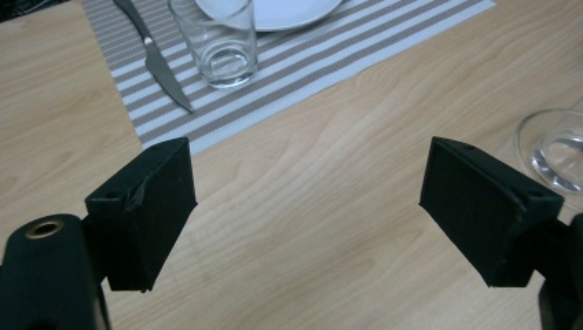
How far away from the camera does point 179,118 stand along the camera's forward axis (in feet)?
0.981

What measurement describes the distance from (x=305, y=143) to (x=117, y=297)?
0.198 meters

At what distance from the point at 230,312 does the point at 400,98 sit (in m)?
0.253

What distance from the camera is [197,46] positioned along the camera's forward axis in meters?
0.272

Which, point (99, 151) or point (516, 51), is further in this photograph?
point (516, 51)

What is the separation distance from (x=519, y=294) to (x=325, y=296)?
0.146 meters

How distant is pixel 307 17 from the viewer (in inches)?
13.79

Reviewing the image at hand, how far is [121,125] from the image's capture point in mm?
299

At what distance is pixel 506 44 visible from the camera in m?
0.340

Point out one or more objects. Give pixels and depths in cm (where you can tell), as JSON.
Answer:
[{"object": "glass", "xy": [215, 41]}, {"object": "striped mat", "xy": [330, 51], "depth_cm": 33.6}, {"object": "plate", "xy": [275, 10]}, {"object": "knife", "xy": [156, 62], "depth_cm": 33.3}]

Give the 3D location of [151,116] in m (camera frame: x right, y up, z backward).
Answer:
(-0.142, 0.050, -0.302)

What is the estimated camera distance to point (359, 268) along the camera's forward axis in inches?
9.07

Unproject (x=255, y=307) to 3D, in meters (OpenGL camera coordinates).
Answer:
(-0.027, -0.105, -0.219)

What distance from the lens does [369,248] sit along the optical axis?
238 millimetres

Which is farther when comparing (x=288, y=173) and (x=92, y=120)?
(x=92, y=120)

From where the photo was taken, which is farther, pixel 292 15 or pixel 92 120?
pixel 292 15

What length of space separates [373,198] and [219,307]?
15.0 cm

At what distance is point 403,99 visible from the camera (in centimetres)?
30.5
